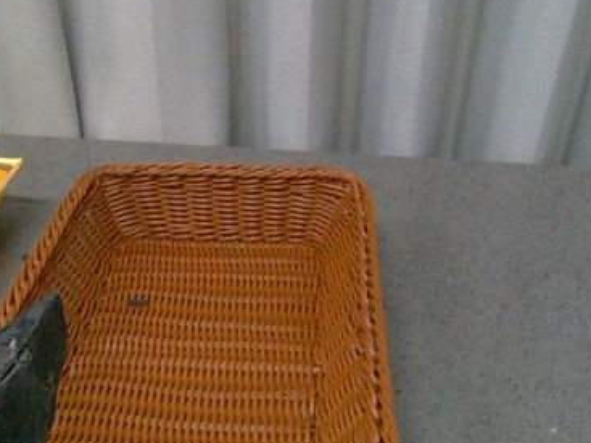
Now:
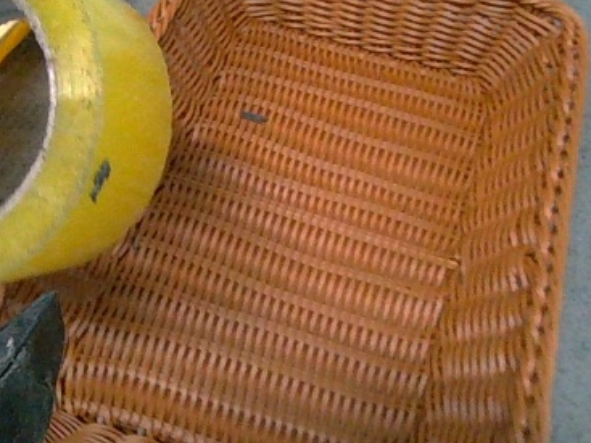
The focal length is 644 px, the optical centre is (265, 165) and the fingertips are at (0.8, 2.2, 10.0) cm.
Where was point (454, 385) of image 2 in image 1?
out of view
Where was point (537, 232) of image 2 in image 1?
[360, 314]
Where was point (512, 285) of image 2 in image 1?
[355, 357]
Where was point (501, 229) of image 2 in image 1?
[341, 327]
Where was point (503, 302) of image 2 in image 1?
[351, 371]
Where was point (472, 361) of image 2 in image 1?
[340, 423]
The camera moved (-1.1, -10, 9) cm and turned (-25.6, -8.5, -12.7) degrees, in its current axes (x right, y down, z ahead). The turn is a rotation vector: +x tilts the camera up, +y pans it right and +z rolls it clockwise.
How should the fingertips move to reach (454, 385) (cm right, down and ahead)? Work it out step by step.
Match in image 1: out of view, so can't triangulate
Depth by eye ~ 29.6 cm
Right of the camera = (x - centre x) * depth / focal length = (454 - 265) * 29.6 / 644 = 8.7 cm
Down from the camera = (y - centre y) * depth / focal length = (385 - 165) * 29.6 / 644 = 10.1 cm
From the fingertips = (right, down, depth) - fingertips = (8.7, 10.1, 29.6) - (0.8, 2.2, 10.0) = (7.9, 7.9, 19.6) cm
Between the fingers? no
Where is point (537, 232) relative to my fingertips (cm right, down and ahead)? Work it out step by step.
Match in image 1: (360, 314)
Lens distortion: small
Corrected for the turn = (360, 314) rotated by (25.6, 8.5, 12.7) degrees = (456, 52)
Parallax in y = 52 - 232 = -180 px
Pixels from centre = 52 - 165 = -113 px
Depth = (focal length * move down - pixels from centre * move ahead) / parallax = (644 * (-10) - (-113) * 9) / (-180) = (-6440 - (-1017)) / (-180) = -5423 / (-180) = 30.1 cm
Right of the camera = (x - centre x) * depth / focal length = (537 - 265) * 30.1 / 644 = 12.7 cm
Down from the camera = (y - centre y) * depth / focal length = (232 - 165) * 30.1 / 644 = 3.1 cm
From the fingertips = (right, down, depth) - fingertips = (12.7, 3.1, 30.1) - (0.8, 2.2, 10.0) = (11.9, 0.9, 20.1) cm
Between the fingers? no
